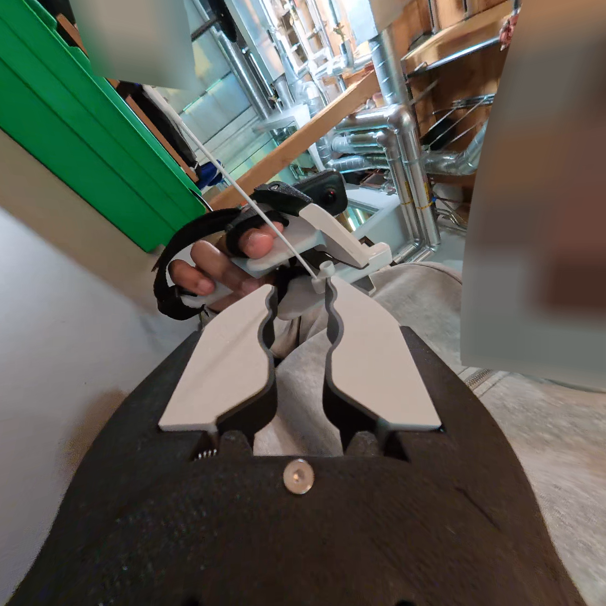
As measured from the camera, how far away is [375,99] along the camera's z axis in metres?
2.915

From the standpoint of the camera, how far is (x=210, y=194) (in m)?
3.973

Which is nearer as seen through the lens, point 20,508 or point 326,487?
point 326,487

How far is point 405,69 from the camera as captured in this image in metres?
2.558

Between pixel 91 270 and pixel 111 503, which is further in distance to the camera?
pixel 91 270

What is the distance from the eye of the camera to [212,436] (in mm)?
63

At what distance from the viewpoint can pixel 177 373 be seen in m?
0.077

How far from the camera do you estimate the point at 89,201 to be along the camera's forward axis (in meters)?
0.303

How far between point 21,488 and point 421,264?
0.382 meters

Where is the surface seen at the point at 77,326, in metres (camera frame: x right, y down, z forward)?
(-0.151, 0.016, 0.171)

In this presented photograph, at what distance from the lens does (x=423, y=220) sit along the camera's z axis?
2.912 meters

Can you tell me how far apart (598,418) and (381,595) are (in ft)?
0.876

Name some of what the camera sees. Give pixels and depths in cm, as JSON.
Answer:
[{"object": "thin white stick", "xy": [228, 178], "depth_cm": 12.8}]

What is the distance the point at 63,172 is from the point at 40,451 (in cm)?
31.1

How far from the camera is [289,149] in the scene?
266.6 cm

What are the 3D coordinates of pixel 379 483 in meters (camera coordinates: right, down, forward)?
(0.015, 0.035, 0.049)

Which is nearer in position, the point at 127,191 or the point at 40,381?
the point at 40,381

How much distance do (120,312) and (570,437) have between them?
0.367 m
